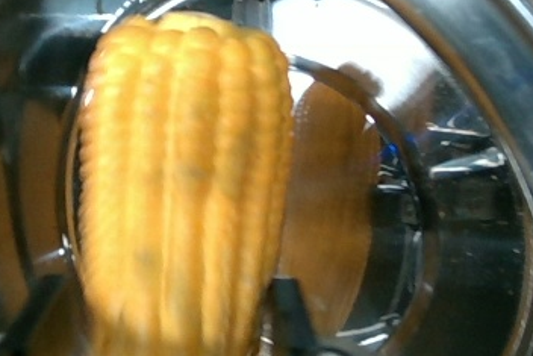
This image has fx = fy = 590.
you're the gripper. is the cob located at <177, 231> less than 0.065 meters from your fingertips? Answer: Yep.
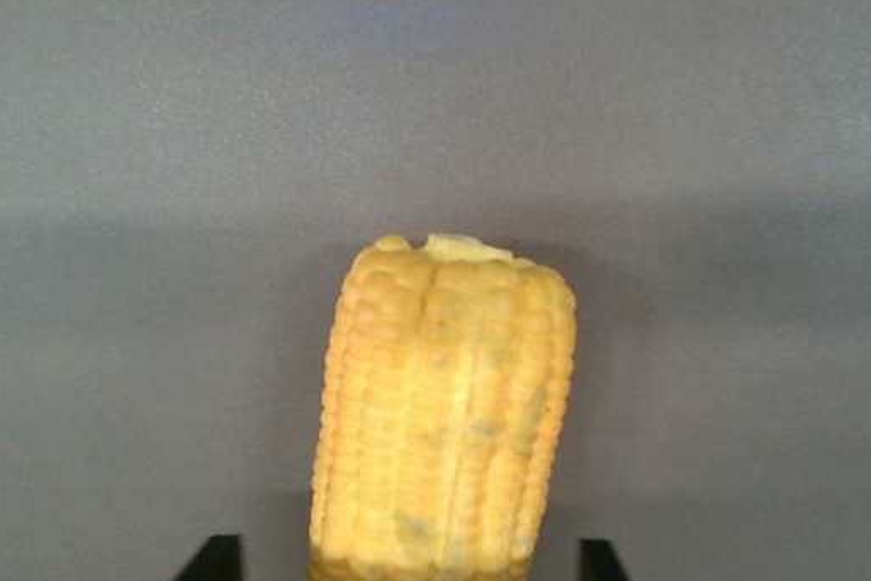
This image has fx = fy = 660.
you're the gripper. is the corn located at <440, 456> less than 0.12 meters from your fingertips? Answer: Yep.
